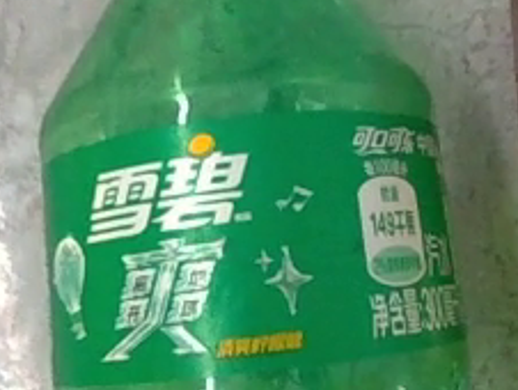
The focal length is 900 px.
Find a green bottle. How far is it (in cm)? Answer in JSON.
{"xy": [260, 338], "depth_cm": 10.8}
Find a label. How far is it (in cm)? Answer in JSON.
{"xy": [260, 242], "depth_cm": 11.1}
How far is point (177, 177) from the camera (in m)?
0.11
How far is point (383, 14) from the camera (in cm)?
17.7
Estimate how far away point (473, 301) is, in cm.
16.4
